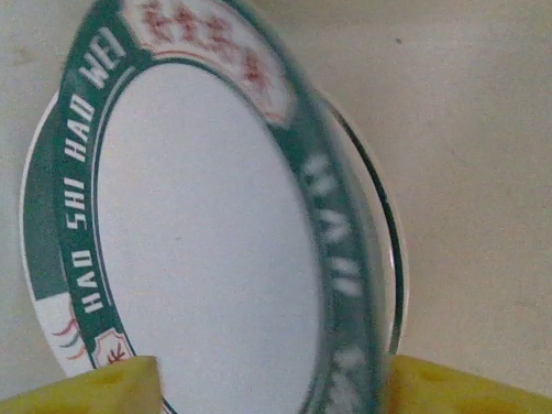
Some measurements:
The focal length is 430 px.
Of the spot at pixel column 339, row 48 and the spot at pixel column 132, row 294, the one nearer the lens is the spot at pixel column 339, row 48.
The Euclidean distance from the spot at pixel column 298, row 47 to the green-rimmed plate at column 218, row 259 measures 3.4 inches.
The distance of the spot at pixel column 400, row 107 from the spot at pixel column 267, row 191 is about 2.2 inches.
In the real scene, the spot at pixel column 339, row 48 and the spot at pixel column 132, row 294 are separated by 5.4 inches, point to point.
In this image, the depth of the green-rimmed plate at column 218, row 259 is roughly 6.7 inches.
